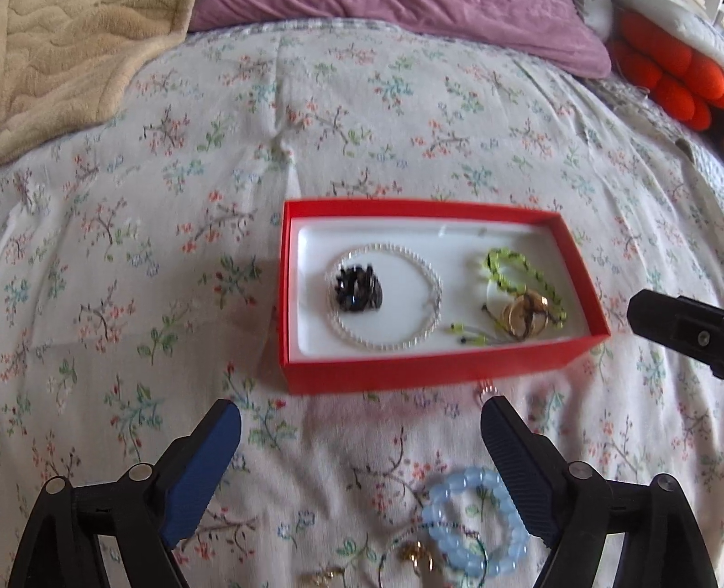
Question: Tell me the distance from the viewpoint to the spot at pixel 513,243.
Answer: Roughly 20.1 cm.

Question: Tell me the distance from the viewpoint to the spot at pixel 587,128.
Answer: Roughly 31.6 cm.

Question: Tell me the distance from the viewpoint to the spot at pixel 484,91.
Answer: Roughly 31.4 cm.

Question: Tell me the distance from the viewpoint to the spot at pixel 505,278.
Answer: Roughly 18.7 cm.

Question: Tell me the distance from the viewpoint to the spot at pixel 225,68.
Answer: Roughly 28.7 cm.

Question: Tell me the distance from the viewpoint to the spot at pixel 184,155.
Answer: Roughly 26.7 cm.

